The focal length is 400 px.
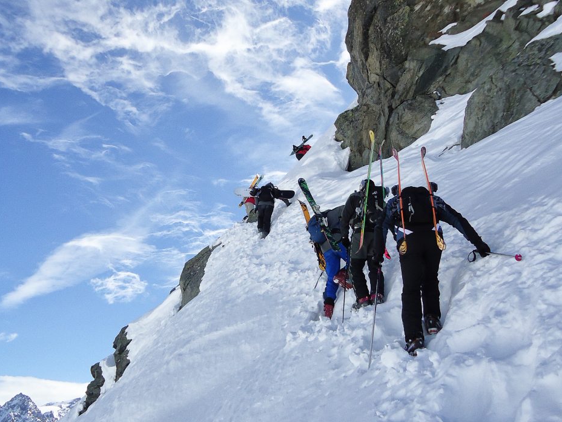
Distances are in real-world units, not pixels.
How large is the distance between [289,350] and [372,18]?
1933cm

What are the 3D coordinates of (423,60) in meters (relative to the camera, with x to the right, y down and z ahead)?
(6.85, -7.21, 19.11)

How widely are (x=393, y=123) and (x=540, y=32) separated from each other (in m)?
6.67

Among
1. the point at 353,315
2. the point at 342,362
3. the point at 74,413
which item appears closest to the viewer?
the point at 342,362

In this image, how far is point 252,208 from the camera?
19744 millimetres

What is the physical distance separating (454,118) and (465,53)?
4127mm

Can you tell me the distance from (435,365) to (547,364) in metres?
1.05

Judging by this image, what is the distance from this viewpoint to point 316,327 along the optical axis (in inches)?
264

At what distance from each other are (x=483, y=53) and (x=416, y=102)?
3.33m

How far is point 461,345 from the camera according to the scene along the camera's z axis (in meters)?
4.08

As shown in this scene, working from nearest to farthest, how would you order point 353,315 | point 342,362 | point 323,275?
point 342,362, point 353,315, point 323,275

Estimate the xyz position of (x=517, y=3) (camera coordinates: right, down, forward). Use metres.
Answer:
(10.09, -8.82, 17.01)

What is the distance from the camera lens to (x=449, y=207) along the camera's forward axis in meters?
5.23

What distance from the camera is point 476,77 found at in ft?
58.3

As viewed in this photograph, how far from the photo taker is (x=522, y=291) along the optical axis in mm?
4171

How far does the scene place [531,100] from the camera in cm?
1145

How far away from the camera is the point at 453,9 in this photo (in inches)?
751

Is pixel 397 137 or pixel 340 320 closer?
pixel 340 320

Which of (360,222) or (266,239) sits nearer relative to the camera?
(360,222)

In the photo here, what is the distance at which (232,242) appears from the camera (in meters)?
16.7

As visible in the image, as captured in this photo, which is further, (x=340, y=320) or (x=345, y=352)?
(x=340, y=320)

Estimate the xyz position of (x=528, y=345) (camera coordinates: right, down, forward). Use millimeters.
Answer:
(2192, 1194, 3533)

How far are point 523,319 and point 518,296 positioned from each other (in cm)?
35
